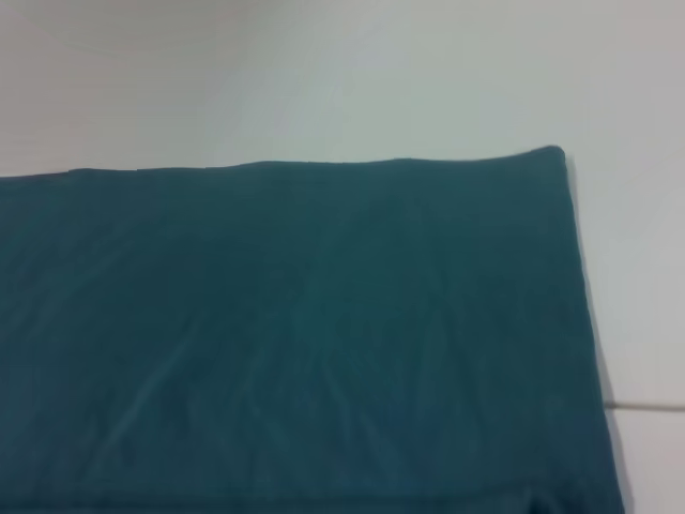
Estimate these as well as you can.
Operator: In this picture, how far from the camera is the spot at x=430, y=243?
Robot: 397 millimeters
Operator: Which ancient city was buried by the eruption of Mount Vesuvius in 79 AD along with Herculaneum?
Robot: The ancient city of Pompeii was buried by that eruption.
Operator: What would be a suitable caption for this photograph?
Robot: Dark teal cloth on a white surface
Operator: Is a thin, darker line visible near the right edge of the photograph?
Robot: Yes, a thin, darker line is visible near the right edge.
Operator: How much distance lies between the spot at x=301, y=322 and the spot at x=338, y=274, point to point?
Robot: 41 millimeters
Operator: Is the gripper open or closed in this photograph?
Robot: Cannot be determined; no gripper is visible.
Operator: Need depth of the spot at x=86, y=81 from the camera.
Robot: 626 millimeters
